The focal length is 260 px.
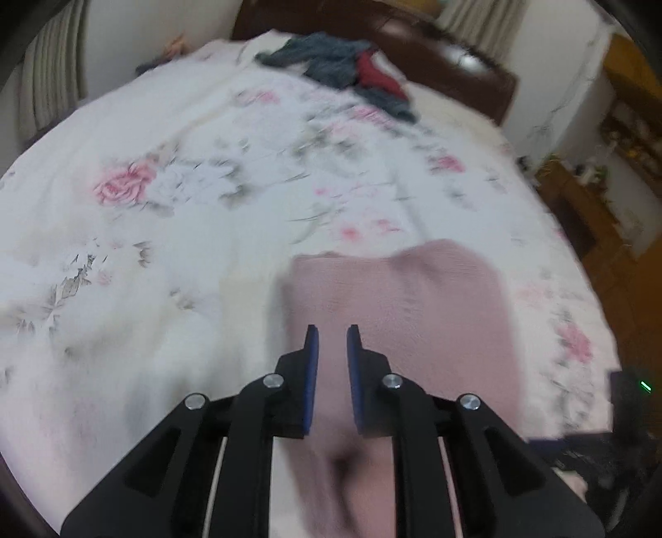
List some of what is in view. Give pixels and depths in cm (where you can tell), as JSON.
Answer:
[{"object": "floral bed sheet", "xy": [174, 174], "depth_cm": 27.8}, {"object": "dusty-pink knit garment", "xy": [396, 298], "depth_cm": 22.1}, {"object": "brown headboard", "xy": [454, 54]}]

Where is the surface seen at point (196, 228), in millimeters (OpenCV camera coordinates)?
(-144, -47, 240)

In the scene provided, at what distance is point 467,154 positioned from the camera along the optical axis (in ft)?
2.306

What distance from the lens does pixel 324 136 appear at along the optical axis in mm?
461

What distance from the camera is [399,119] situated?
67.6 cm

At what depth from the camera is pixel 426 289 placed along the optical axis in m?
0.226

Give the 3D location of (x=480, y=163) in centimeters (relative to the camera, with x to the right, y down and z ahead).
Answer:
(51.0, -37.7, 71.1)

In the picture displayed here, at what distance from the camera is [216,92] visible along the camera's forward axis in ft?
1.477

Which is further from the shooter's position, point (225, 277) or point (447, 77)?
point (447, 77)

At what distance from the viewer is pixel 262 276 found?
0.236 meters

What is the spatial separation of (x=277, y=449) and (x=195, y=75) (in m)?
0.859

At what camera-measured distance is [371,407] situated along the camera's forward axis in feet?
0.234

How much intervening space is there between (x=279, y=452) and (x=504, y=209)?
70.0cm

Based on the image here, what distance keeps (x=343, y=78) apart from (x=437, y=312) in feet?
2.862

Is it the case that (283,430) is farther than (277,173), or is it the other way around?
(277,173)

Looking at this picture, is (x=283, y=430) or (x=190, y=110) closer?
(x=283, y=430)

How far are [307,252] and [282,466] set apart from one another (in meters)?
0.208

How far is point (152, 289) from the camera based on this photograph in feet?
0.593
